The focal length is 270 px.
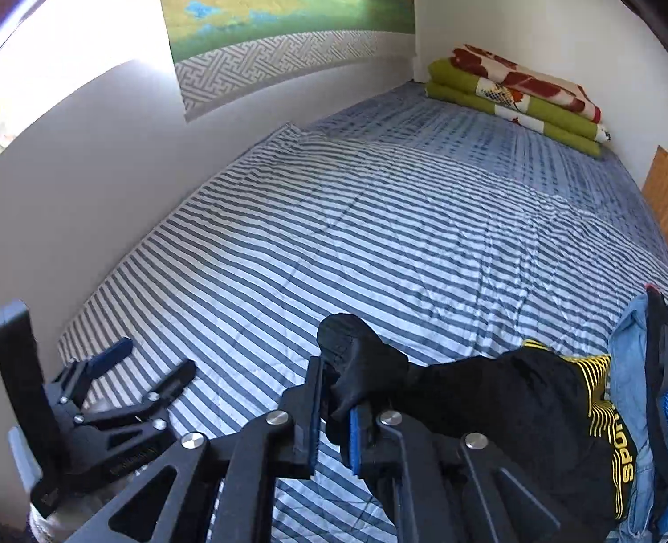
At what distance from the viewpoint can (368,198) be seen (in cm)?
49.8

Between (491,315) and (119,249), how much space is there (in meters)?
0.754

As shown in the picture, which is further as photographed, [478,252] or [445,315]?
[478,252]

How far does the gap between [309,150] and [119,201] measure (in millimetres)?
488

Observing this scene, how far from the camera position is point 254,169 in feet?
2.076

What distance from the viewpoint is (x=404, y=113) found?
0.879 meters

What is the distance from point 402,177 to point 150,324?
550 millimetres

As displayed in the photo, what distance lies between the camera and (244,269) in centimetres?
40.9

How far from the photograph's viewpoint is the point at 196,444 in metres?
0.059

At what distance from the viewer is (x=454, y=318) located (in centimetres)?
31.7

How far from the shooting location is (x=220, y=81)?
0.497 metres

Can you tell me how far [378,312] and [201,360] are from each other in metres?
0.237

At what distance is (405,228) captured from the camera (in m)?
0.434

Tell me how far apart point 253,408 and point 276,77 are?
2.568 feet

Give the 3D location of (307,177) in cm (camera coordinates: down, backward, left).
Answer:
(-20.4, -57.0, 5.6)

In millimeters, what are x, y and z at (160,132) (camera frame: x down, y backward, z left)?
(-321, -467, 386)

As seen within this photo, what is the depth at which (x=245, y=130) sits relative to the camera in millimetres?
655

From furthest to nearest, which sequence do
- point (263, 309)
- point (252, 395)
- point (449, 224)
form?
1. point (449, 224)
2. point (263, 309)
3. point (252, 395)

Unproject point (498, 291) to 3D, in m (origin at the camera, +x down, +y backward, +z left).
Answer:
(0.025, -0.331, -0.228)

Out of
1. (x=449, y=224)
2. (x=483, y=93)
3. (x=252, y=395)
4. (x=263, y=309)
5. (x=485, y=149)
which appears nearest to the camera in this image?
(x=252, y=395)

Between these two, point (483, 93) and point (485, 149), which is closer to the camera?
point (485, 149)

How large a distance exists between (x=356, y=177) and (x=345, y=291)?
0.290m

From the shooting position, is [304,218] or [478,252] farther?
[304,218]
